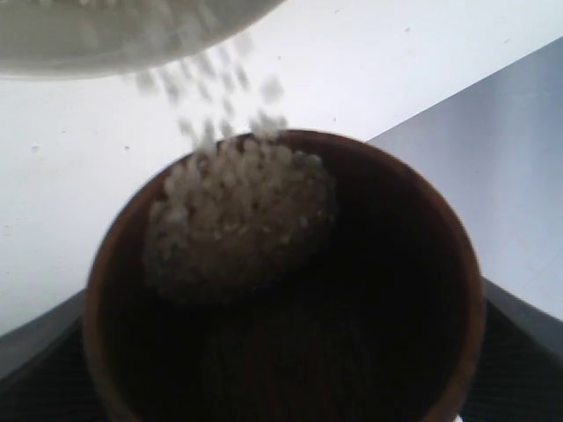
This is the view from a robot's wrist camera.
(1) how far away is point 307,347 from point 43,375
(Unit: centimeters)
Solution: 7.1 centimeters
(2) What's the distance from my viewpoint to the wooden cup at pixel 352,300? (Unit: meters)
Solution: 0.130 meters
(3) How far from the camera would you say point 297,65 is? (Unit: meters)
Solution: 0.264 meters
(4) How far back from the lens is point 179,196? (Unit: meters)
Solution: 0.099 meters
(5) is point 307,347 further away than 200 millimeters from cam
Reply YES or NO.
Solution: NO
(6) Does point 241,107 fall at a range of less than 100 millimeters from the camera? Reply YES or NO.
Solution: NO
